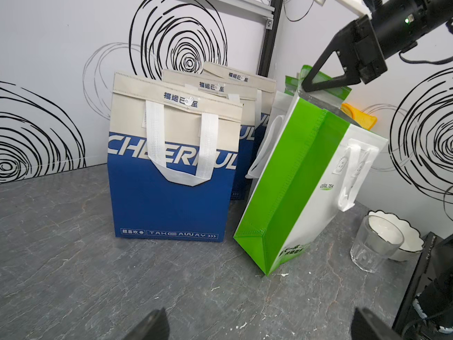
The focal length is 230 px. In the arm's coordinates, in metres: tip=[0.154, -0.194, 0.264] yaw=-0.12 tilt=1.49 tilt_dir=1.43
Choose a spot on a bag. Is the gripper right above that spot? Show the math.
Bag: at (171, 169)
Where the gripper would land: below the picture
Gap right in the picture ≈ -0.113 m
Gap up in the picture ≈ 0.270 m
Picture right, in the arm's axes = (cos(yaw), sin(yaw)) = (cos(-0.12), sin(-0.12)) = (0.993, -0.120)
Picture up, in the arm's axes = (-sin(yaw), cos(yaw)) = (0.120, 0.993)
Move = gap right · picture right + gap up · picture up = -0.113 · (0.993, -0.120) + 0.270 · (0.120, 0.993) = (-0.080, 0.282) m
New position = tip + move = (0.154, -0.194) + (-0.080, 0.282) = (0.074, 0.088) m
Length of the move = √((-0.080)² + 0.282²) = 0.293 m
Lined up (within 0.02 m)? 0.293 ≥ 0.02, so no
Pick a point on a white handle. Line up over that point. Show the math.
White handle: at (264, 152)
Where the gripper would land: below the picture
Gap right in the picture ≈ 0.028 m
Gap up in the picture ≈ 0.328 m
Picture right, in the arm's axes = (cos(yaw), sin(yaw)) = (cos(-0.12), sin(-0.12)) = (0.993, -0.120)
Picture up, in the arm's axes = (-sin(yaw), cos(yaw)) = (0.120, 0.993)
Move = gap right · picture right + gap up · picture up = 0.028 · (0.993, -0.120) + 0.328 · (0.120, 0.993) = (0.067, 0.322) m
New position = tip + move = (0.154, -0.194) + (0.067, 0.322) = (0.221, 0.128) m
Length of the move = √(0.067² + 0.322²) = 0.329 m
Lined up before the move (within 0.02 m)? 0.329 ≥ 0.02, so no
